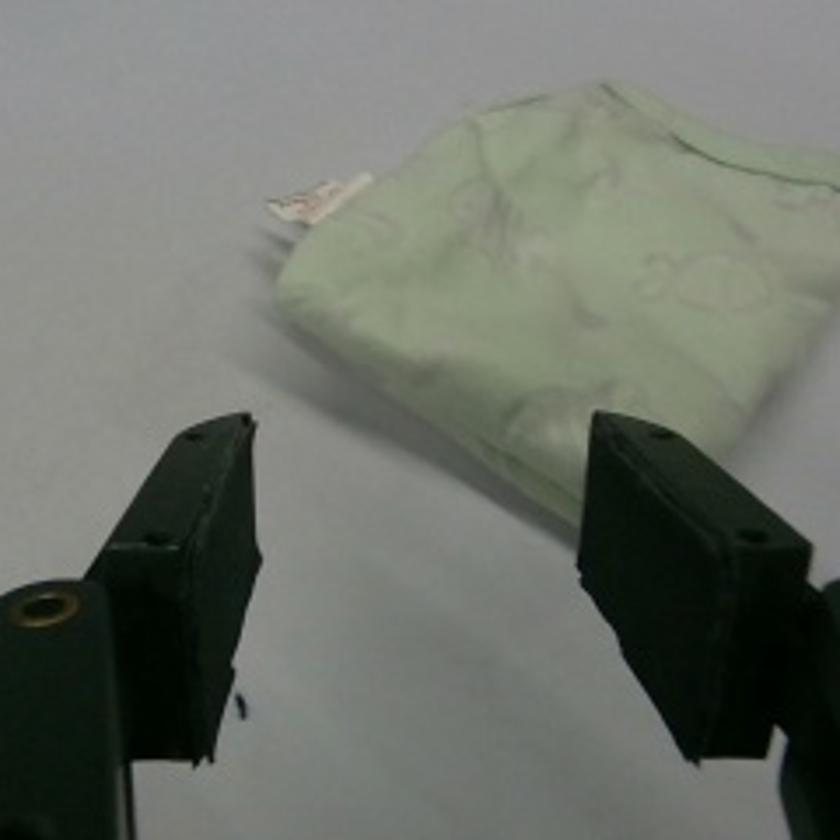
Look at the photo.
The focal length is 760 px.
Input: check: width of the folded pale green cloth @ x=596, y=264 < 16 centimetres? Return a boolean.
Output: true
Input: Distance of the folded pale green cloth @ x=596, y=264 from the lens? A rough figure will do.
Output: approx. 18 centimetres
